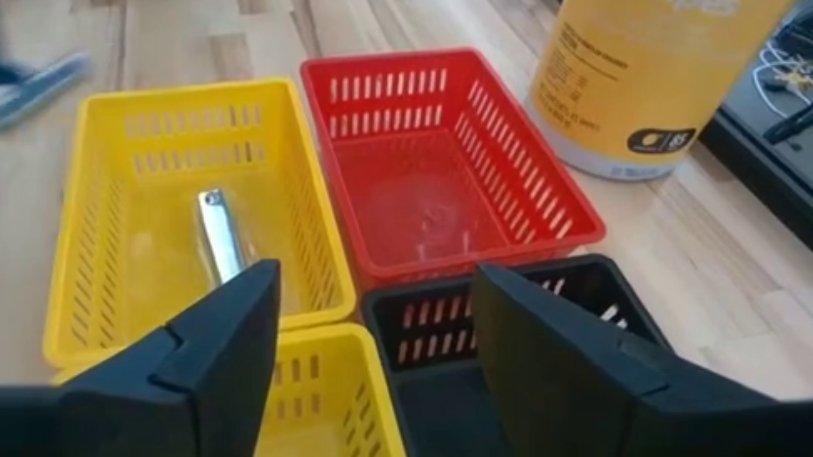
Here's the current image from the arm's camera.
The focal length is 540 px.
In this image, would the yellow basket at pixel (x=171, y=142) be right or left of the black basket at pixel (x=416, y=316)? Return JSON. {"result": "left"}
To come in line with the gripper, should the red basket at pixel (x=458, y=194) be moved right or left in this photo? Return JSON. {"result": "left"}
Would a robot that picked up the black basket at pixel (x=416, y=316) and carried it to the red basket at pixel (x=458, y=194) need to move it farther from the camera or closer to the camera? Return JSON. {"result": "farther"}
